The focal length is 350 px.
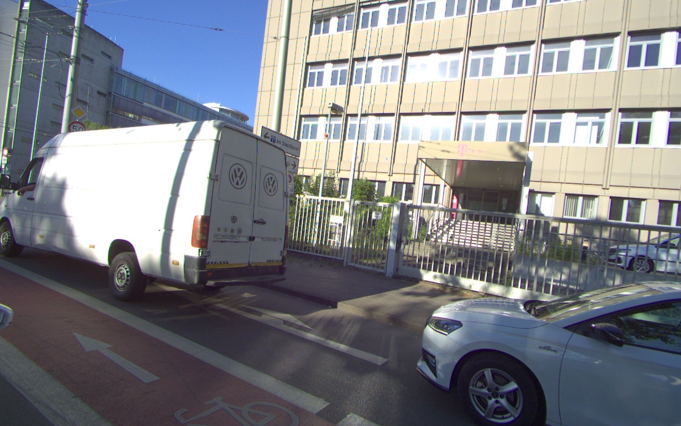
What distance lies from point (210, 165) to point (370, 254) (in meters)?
8.64

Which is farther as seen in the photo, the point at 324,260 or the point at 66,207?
the point at 324,260

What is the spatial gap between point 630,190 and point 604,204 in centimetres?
154

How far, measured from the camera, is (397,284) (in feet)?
29.1

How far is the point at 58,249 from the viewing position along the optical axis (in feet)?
19.6

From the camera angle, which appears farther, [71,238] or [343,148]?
[343,148]

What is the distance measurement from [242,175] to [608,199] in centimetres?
2451

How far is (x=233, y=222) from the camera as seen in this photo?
4.83m

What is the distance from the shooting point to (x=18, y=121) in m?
47.4

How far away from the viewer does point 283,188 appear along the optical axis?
5825mm

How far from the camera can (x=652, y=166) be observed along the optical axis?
20.9m

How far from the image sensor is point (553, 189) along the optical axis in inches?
905

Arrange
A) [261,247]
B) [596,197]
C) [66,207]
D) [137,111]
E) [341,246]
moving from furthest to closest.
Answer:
1. [137,111]
2. [596,197]
3. [341,246]
4. [66,207]
5. [261,247]

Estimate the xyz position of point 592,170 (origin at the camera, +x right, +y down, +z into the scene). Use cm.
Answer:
(1588, -319, 2217)

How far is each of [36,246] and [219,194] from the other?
4399mm

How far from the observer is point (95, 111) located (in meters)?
57.4

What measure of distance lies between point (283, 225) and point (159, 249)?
74.6 inches

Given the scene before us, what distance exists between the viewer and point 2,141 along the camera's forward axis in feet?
157

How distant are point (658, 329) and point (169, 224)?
18.5 feet

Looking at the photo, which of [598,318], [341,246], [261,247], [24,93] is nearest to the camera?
[598,318]

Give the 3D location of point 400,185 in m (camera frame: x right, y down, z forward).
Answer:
(5.00, -3.10, 30.12)

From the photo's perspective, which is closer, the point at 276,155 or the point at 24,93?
the point at 276,155

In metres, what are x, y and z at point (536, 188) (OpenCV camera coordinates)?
(12.99, -2.19, 23.40)
